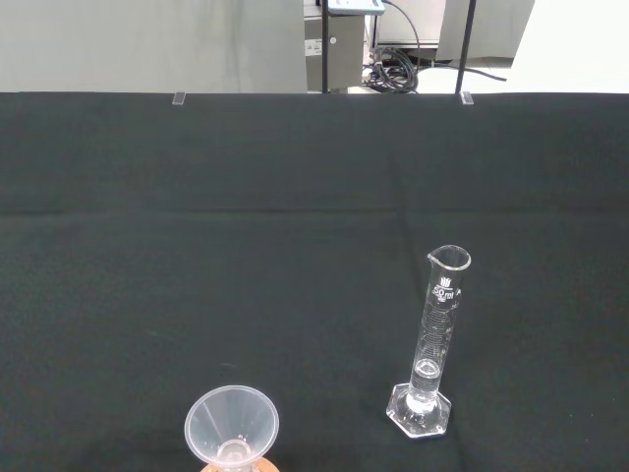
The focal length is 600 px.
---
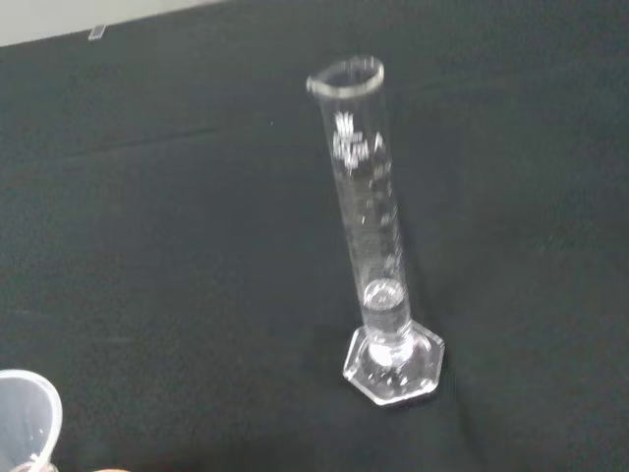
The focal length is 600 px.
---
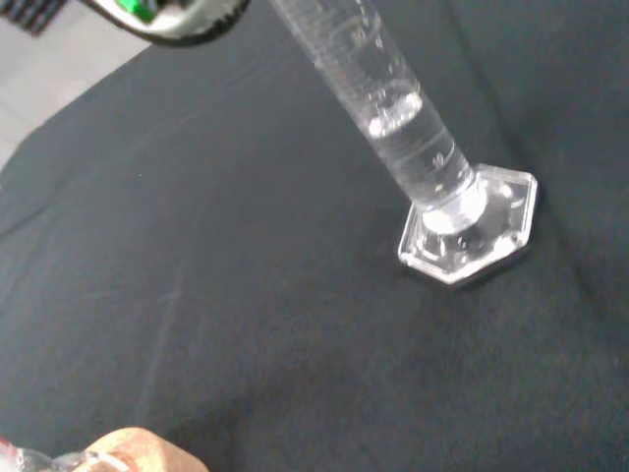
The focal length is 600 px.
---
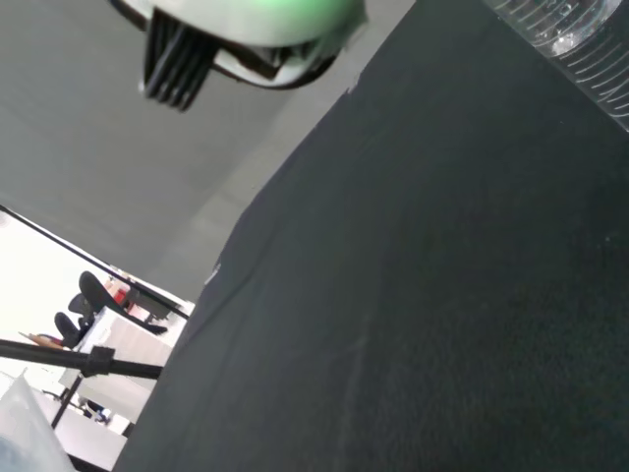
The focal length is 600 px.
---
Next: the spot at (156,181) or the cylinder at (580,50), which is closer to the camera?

the cylinder at (580,50)

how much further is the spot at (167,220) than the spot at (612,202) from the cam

183.2cm

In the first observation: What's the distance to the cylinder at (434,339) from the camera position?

48.8cm

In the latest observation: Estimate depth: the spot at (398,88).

57.7cm

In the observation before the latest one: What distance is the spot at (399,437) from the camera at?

20.6cm

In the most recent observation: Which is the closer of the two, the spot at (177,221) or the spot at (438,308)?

the spot at (438,308)

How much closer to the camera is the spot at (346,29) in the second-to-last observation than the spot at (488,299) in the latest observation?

4.9cm

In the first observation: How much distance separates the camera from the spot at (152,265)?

71.5cm

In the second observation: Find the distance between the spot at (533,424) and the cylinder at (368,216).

15.1cm

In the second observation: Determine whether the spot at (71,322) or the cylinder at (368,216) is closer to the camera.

the cylinder at (368,216)

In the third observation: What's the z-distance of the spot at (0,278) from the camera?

57.4cm

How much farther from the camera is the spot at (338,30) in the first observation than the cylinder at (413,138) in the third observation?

189.1cm

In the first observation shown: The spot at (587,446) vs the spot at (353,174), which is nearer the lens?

the spot at (587,446)

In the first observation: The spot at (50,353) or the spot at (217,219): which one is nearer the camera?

the spot at (50,353)

